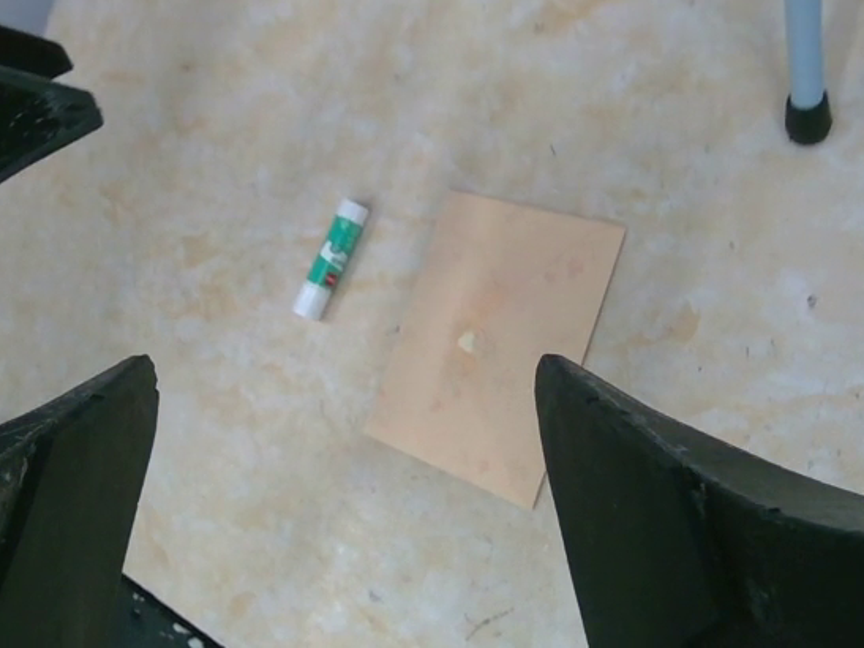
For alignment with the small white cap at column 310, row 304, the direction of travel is left.
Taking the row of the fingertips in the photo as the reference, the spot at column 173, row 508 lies below it.
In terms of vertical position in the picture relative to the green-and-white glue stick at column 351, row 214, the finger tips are further down.
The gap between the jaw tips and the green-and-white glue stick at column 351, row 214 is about 307 millimetres.
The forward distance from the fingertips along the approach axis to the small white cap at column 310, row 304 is 195 millimetres.
